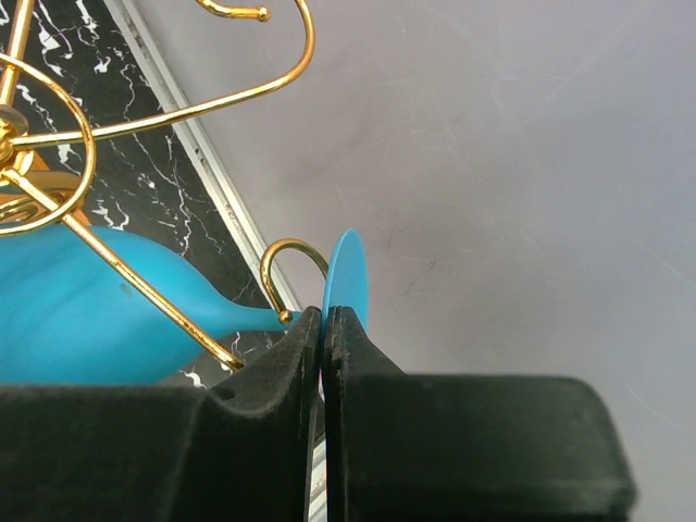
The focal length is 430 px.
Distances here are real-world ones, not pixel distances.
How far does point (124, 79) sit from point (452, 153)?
37.4 centimetres

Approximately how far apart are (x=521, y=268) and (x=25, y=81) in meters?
0.473

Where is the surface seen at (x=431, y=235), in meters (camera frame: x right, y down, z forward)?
(0.064, -0.023, 0.332)

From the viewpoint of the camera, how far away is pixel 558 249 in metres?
0.260

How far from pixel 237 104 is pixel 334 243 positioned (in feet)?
0.594

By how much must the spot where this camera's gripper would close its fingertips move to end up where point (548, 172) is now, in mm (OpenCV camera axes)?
(121, -69, 92)

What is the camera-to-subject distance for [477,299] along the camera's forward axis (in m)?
0.330

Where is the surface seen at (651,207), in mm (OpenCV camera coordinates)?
(152, -29, 212)

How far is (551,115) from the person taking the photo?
0.226 meters

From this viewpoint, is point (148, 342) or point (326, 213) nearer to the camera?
point (148, 342)

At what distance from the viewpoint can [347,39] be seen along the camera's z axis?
30.3 centimetres

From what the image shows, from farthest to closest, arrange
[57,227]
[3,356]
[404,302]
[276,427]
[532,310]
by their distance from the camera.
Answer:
[404,302]
[532,310]
[57,227]
[3,356]
[276,427]

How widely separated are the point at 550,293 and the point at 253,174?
349mm

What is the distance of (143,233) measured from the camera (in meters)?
0.439

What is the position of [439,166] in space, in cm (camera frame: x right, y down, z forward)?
(6.3, -6.8, 29.5)

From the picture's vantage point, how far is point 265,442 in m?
0.050

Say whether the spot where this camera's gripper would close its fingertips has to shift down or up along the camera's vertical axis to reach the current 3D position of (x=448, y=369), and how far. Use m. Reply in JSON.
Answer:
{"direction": "down", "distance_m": 0.082}

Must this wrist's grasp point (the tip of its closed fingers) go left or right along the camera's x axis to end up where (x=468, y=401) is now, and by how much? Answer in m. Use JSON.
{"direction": "right", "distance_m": 0.017}

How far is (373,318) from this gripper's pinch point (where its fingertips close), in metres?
0.305

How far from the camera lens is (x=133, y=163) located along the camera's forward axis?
44.5 cm

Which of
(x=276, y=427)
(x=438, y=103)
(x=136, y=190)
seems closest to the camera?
(x=276, y=427)

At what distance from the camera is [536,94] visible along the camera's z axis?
22.6 centimetres

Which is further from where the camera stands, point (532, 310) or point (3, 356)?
point (532, 310)

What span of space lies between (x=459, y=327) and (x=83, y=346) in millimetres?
282

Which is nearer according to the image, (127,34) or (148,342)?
(148,342)

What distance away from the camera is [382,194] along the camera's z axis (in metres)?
0.351

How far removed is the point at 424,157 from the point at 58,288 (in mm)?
231
